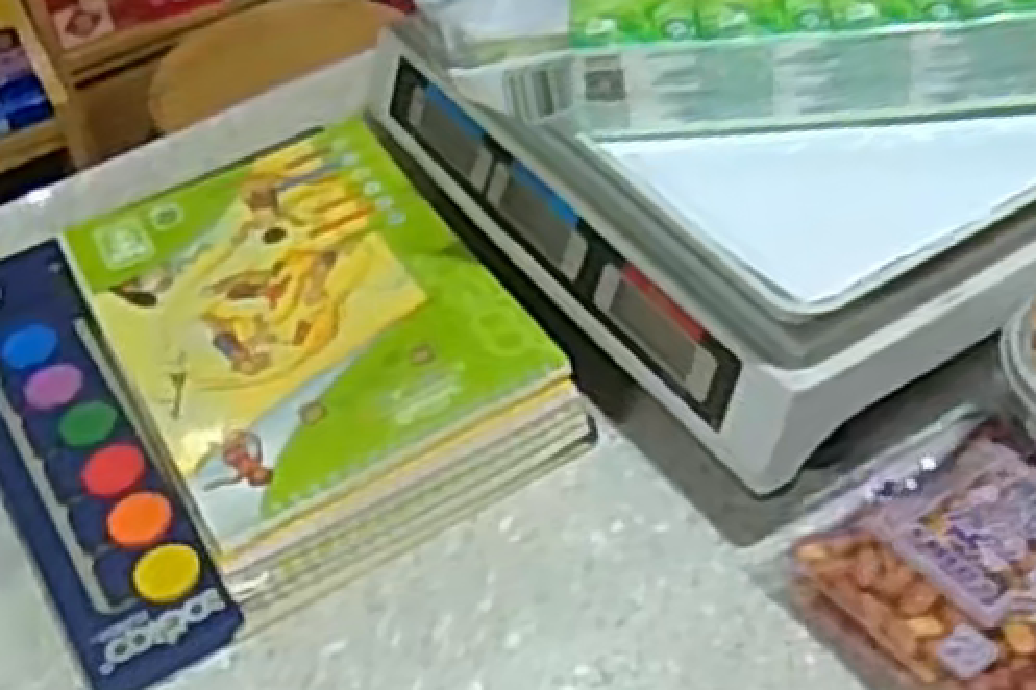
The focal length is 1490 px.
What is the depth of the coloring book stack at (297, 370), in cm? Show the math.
Edge pixels: (226, 165), (417, 542)
True size ≈ 19.8 cm
Size in the image = √((417 − 226)² + (542 − 165)²) = 423 px
Distance from the camera = focal length × true size ÷ size in the image = 1490 × 19.8 ÷ 423 = 69.7 cm
